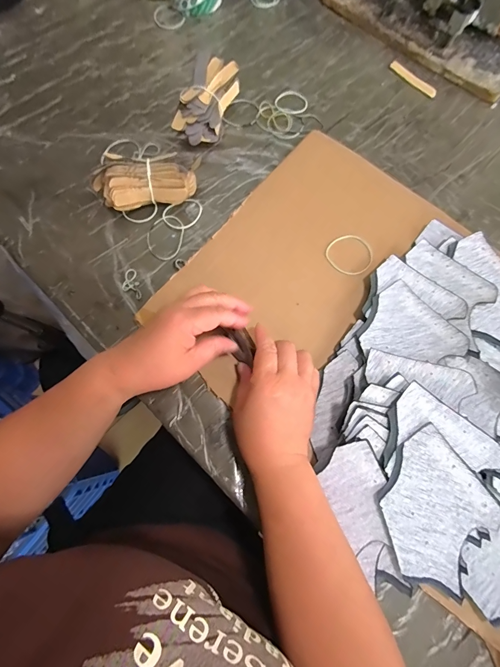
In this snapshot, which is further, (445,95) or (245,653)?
(445,95)

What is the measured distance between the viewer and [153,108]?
508 mm

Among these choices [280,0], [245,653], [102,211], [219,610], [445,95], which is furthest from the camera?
[280,0]

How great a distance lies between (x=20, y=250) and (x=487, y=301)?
0.555 metres

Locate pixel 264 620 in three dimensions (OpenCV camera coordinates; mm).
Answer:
(13, 249, 297)

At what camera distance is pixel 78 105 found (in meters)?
0.501

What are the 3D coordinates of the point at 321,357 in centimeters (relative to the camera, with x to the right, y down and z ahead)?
(8.0, 2.7, 38.7)

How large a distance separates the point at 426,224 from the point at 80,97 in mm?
524

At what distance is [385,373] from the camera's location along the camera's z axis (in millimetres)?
358

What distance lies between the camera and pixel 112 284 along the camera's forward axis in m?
0.416

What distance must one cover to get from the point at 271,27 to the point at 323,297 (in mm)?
492

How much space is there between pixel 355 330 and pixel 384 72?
1.418ft

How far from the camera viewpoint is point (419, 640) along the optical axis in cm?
31.2

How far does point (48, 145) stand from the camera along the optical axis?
472mm

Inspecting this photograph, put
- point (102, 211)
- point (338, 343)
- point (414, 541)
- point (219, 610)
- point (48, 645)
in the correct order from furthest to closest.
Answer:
point (102, 211)
point (338, 343)
point (414, 541)
point (219, 610)
point (48, 645)

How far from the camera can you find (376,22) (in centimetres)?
55.0

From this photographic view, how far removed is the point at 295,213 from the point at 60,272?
11.88 inches

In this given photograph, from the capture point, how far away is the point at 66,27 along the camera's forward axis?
546 millimetres

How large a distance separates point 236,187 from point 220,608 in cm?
45.6

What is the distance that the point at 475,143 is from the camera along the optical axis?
488 millimetres

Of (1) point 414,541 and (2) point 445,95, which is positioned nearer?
(1) point 414,541

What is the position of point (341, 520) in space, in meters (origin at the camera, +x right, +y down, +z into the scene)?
(0.088, 0.180, 0.330)

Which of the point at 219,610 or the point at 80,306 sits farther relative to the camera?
the point at 80,306
